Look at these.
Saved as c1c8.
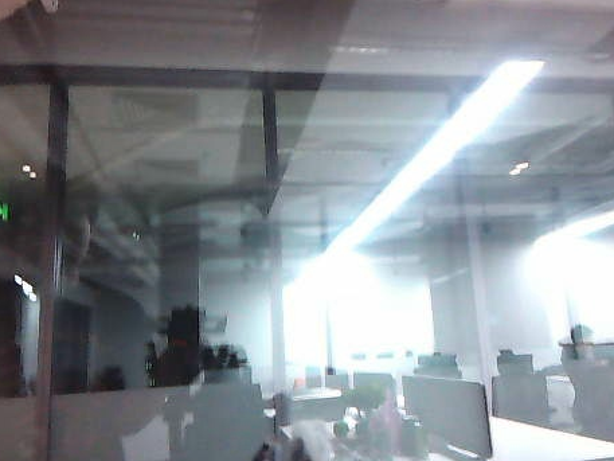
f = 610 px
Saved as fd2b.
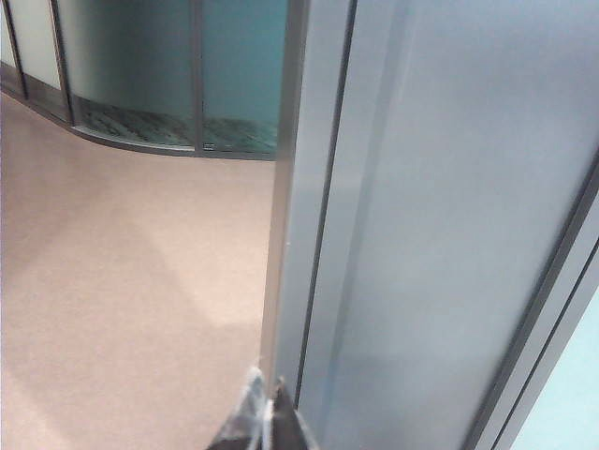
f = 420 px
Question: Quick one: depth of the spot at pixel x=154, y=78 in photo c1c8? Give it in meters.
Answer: 2.84 meters.

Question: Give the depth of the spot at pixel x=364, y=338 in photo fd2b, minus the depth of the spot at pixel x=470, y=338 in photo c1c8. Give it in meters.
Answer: -2.60 meters.

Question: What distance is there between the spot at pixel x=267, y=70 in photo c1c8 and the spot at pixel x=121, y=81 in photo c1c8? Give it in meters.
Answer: 0.68 meters.

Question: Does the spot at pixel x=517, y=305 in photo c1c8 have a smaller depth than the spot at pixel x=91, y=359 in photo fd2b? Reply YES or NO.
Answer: NO.

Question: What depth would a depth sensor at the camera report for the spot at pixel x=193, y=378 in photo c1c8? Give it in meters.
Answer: 2.91 meters.

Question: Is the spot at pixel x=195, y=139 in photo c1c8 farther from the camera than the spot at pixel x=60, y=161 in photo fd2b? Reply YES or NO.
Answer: YES.

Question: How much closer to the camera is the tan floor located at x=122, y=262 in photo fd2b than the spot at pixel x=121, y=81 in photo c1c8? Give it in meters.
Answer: 1.12 meters.

